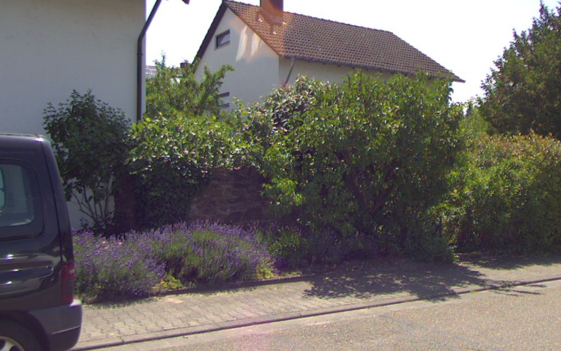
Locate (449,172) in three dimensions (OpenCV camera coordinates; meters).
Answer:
(3.00, -0.06, 10.05)

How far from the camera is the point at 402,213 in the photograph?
1000cm

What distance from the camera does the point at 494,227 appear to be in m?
10.7

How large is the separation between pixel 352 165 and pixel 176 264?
3949 mm

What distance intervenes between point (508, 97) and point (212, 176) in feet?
38.9

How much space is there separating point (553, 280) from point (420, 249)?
2175 millimetres

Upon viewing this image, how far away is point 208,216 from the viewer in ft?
32.2

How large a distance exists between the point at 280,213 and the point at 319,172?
1171 mm

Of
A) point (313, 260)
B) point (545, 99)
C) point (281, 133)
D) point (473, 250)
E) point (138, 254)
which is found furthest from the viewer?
point (545, 99)

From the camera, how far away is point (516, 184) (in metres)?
11.1

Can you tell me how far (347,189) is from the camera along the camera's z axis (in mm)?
10603

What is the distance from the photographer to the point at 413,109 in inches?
348

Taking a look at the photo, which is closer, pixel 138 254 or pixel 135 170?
pixel 138 254

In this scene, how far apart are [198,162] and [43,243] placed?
610 centimetres

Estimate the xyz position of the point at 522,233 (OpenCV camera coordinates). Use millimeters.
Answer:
(4918, 1140, 11471)

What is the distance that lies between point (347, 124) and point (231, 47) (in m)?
15.4

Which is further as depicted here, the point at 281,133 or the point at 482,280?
the point at 281,133

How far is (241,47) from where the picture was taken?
22.6 m

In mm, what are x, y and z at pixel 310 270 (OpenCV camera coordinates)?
(456, 1393, 8602)

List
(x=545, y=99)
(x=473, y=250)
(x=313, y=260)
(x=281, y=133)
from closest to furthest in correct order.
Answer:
(x=313, y=260)
(x=473, y=250)
(x=281, y=133)
(x=545, y=99)

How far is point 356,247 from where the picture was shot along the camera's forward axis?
9544 millimetres

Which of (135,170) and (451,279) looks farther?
(135,170)

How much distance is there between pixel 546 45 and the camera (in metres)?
18.2
